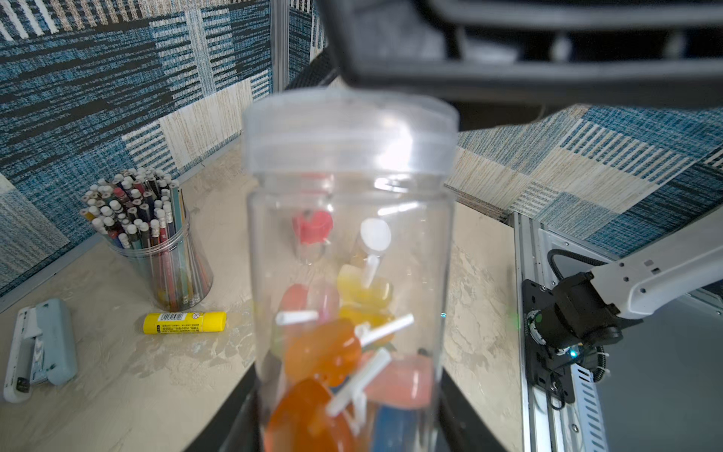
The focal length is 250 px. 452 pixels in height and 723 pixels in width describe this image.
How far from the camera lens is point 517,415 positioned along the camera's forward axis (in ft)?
1.214

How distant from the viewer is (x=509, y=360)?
0.419 m

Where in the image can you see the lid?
(347, 133)

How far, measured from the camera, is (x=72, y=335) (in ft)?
1.054

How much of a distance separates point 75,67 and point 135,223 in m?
0.274

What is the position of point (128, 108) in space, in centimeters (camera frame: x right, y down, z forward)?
(-36.3, -17.0, 41.6)

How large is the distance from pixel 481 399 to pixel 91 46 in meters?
0.723

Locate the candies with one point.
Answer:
(322, 351)

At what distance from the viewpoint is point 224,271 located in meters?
0.417

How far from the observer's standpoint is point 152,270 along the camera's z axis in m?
0.287

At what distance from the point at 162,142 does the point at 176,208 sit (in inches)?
12.27

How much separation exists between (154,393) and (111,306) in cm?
13.7

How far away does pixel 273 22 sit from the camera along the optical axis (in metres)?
0.618

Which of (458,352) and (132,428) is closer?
(132,428)

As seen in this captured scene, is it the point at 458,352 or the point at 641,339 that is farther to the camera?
the point at 641,339

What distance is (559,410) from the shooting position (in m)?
0.384

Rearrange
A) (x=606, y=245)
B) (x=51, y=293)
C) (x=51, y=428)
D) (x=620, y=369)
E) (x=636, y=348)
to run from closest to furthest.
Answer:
(x=51, y=428)
(x=51, y=293)
(x=620, y=369)
(x=636, y=348)
(x=606, y=245)

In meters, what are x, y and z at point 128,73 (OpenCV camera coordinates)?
(-0.347, -0.215, 0.397)

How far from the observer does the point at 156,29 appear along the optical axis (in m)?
0.407
